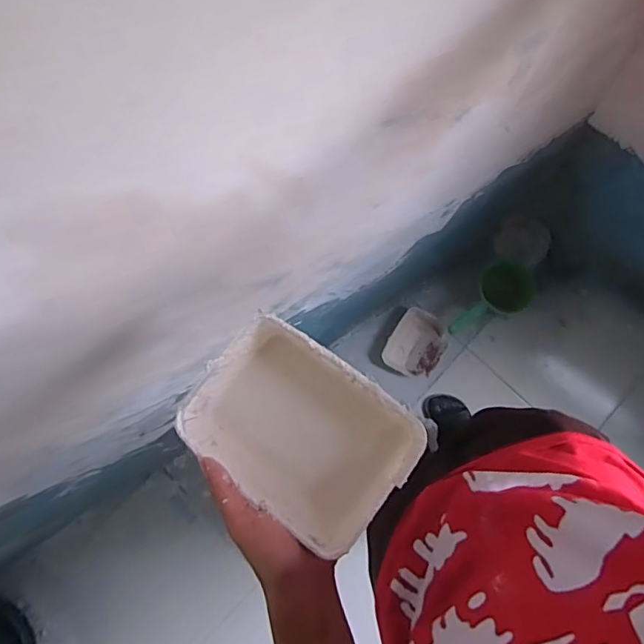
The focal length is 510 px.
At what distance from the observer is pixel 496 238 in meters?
1.295

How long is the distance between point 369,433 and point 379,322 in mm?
945

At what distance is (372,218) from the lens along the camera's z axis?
650 mm

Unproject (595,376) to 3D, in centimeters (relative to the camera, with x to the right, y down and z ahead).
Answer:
(76.1, 15.1, 135.4)

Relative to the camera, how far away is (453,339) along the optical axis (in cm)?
132.6

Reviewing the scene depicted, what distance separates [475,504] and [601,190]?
834mm

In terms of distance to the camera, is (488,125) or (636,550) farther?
(488,125)

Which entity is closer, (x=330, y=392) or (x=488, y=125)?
(x=330, y=392)

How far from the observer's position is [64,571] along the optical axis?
1.476m

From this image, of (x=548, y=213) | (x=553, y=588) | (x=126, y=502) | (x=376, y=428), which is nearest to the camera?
(x=553, y=588)

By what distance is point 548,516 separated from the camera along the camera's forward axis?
0.368 m

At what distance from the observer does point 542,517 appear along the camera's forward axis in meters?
0.374

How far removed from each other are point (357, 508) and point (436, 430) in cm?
80.7

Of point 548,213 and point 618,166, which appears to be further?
point 548,213

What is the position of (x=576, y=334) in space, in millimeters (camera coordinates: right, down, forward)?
(705, 33, 1340)

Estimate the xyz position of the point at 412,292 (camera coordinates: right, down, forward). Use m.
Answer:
(0.255, -0.086, 1.390)

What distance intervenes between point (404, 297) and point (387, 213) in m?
0.754

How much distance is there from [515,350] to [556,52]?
99.9 centimetres

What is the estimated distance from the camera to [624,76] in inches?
26.31

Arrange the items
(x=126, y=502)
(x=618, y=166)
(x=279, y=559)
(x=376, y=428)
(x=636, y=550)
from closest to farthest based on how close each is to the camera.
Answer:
(x=636, y=550)
(x=279, y=559)
(x=376, y=428)
(x=618, y=166)
(x=126, y=502)

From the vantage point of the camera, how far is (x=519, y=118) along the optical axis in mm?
625

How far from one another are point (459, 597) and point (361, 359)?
1024 millimetres

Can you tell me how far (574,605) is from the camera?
1.004 ft
